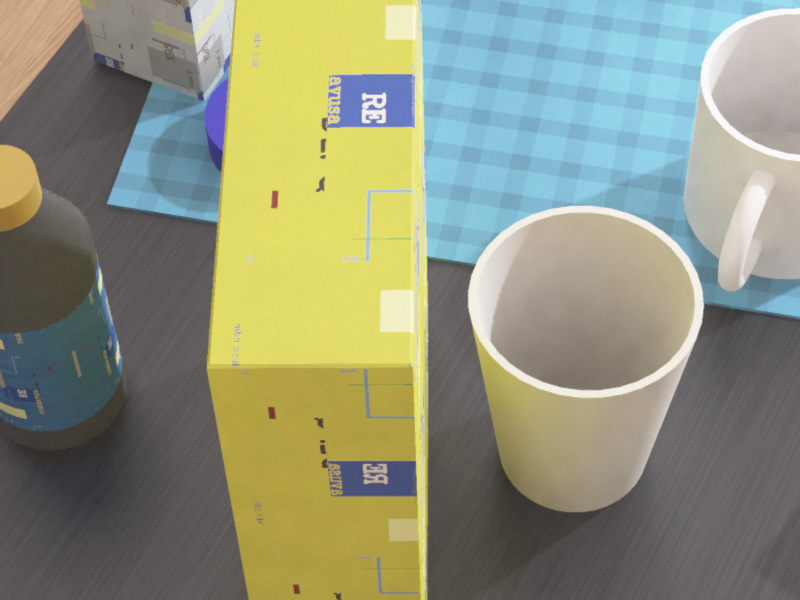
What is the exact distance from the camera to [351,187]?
1.878ft

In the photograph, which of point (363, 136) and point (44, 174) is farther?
point (44, 174)

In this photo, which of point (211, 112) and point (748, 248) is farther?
point (211, 112)

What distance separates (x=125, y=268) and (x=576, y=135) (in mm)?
211

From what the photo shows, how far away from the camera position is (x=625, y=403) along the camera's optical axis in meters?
0.741

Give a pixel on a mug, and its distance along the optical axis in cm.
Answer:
[744, 168], 83.8 cm

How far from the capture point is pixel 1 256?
757 millimetres

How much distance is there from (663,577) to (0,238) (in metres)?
0.285

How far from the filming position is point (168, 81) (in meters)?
0.951

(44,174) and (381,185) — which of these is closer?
(381,185)

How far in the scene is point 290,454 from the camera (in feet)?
1.888

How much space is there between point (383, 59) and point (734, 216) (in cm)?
26.6

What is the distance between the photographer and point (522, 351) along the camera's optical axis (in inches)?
32.55

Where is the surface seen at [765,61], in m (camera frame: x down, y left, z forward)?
(-0.102, -0.157, 0.889)

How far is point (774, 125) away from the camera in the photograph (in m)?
0.925

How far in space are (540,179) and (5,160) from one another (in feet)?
0.872

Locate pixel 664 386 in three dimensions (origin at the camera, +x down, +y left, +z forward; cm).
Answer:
(3.1, -9.5, 74.8)

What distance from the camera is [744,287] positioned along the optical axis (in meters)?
0.884
